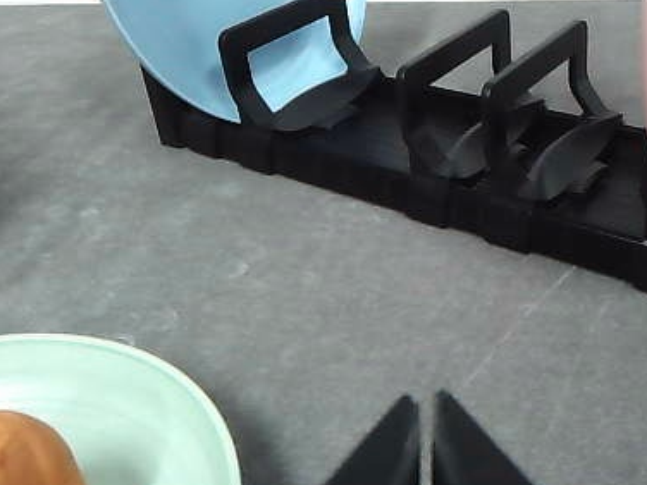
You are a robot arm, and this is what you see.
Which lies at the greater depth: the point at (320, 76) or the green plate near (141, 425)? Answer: point at (320, 76)
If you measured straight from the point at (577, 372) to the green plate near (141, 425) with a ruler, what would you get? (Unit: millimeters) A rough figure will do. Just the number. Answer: 161
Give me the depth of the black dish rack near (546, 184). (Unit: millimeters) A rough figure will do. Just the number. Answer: 368
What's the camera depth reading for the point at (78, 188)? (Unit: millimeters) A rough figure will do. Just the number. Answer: 469
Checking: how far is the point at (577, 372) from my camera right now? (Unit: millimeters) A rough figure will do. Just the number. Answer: 292
